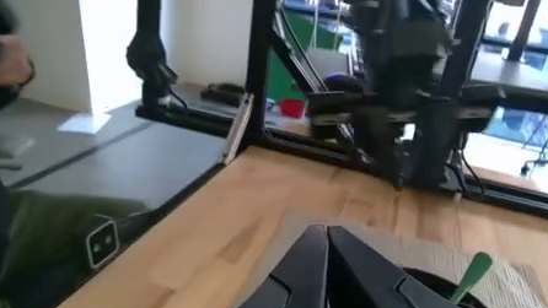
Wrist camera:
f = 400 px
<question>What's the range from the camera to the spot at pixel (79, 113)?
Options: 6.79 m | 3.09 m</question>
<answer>3.09 m</answer>
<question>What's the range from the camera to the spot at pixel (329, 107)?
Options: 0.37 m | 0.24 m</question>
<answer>0.37 m</answer>
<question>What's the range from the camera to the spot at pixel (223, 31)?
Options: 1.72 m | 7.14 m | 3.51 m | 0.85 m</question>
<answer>3.51 m</answer>
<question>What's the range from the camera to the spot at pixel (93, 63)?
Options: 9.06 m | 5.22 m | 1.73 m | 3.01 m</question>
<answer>3.01 m</answer>
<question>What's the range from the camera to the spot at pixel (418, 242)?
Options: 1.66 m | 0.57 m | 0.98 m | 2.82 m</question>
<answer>0.57 m</answer>
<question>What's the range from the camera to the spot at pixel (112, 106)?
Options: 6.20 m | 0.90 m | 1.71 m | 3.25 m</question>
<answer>3.25 m</answer>
